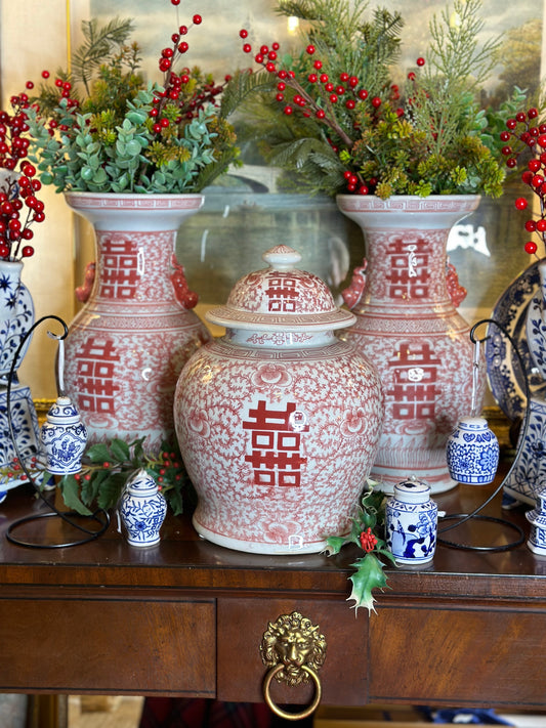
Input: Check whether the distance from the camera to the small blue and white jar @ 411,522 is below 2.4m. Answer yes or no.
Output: Yes
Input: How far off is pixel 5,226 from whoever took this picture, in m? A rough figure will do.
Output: About 1.5m from the camera.
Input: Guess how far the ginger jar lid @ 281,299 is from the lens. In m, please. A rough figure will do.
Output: I'd say 1.4m.
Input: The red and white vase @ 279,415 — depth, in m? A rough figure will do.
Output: Looks like 1.4m.
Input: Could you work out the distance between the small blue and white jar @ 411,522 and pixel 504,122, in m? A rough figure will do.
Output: 0.5m or so.
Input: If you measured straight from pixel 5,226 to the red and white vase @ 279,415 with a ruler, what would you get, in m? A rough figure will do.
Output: Looks like 0.4m.
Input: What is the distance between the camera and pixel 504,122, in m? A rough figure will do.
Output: Roughly 1.6m from the viewpoint.
